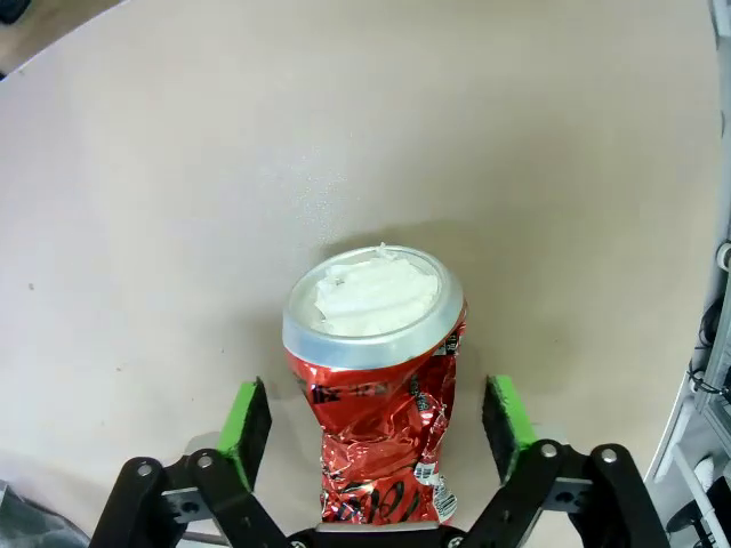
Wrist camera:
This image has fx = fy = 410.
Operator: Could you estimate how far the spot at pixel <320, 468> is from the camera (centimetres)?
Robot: about 18.4 centimetres
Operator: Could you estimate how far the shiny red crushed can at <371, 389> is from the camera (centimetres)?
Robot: about 10.8 centimetres
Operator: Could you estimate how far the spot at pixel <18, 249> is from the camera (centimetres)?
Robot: about 14.9 centimetres
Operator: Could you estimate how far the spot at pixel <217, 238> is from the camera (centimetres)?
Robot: about 13.8 centimetres
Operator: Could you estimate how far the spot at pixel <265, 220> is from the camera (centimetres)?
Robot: about 13.4 centimetres
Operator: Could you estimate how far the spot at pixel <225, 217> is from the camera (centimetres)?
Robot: about 13.5 centimetres
